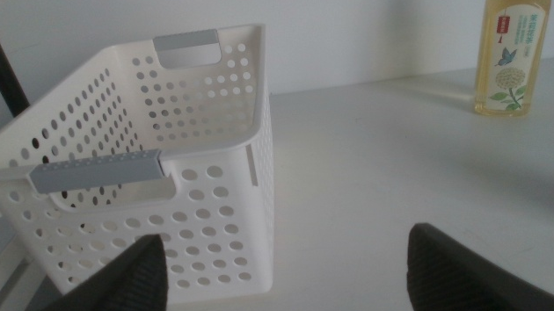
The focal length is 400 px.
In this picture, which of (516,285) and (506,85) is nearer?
(516,285)

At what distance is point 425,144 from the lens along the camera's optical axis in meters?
0.444

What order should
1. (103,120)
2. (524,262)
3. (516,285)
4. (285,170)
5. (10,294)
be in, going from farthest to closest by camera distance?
(285,170) → (103,120) → (10,294) → (524,262) → (516,285)

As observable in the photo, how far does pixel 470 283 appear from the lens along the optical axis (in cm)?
8.5

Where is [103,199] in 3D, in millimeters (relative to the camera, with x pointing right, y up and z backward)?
(-168, -43, -389)

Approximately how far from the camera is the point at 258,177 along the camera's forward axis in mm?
240

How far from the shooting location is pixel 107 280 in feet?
0.286

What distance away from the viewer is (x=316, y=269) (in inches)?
12.37

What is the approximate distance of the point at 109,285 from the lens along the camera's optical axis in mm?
85

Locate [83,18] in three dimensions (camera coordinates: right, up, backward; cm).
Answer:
(-26.6, 18.8, -55.3)

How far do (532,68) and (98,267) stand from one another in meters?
0.458

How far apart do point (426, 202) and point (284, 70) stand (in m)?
0.322

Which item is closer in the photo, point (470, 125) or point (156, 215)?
point (156, 215)

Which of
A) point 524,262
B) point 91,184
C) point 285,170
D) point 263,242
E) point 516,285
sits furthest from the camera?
point 285,170

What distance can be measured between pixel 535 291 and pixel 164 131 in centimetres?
45.1

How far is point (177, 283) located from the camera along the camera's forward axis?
0.895ft

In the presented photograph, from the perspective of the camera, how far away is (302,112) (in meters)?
0.563

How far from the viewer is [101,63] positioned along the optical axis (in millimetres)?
404

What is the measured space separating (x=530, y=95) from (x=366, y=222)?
10.39 inches

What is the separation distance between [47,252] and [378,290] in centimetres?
22.5

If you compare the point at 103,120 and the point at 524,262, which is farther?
the point at 103,120

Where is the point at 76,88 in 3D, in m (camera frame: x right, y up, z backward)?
(-0.177, 0.060, -0.358)

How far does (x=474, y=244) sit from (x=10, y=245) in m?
0.398
